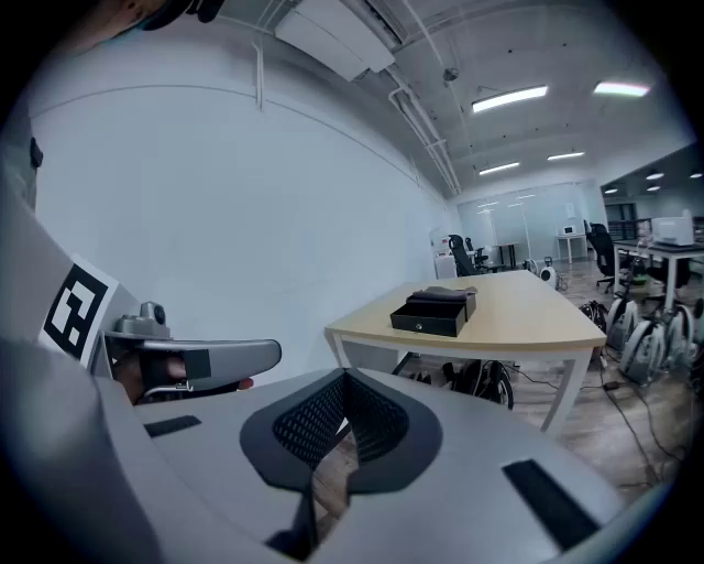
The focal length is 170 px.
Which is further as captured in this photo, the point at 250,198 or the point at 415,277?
the point at 415,277

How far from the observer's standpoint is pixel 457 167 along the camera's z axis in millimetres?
3318

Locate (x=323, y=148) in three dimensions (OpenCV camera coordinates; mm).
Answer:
(-192, -884, 918)

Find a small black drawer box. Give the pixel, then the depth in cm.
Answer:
[435, 311], 55.8 cm

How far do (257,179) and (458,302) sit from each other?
93.9cm

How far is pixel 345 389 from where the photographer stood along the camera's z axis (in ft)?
0.321

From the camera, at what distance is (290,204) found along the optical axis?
2.411ft

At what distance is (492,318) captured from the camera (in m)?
0.414

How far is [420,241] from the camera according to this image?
190.7 centimetres

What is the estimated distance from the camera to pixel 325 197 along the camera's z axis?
89.4cm

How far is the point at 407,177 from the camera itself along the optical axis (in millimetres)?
1924

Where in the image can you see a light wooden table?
[517, 321]

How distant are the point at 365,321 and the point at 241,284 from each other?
532mm

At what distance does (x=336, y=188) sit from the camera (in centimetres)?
96.8

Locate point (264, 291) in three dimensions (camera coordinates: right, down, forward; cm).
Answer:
(-35.3, 3.8, 61.7)

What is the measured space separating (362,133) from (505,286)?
1.715m

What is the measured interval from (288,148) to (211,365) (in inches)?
41.35

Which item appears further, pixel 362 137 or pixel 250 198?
pixel 362 137

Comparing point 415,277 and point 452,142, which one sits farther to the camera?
point 452,142
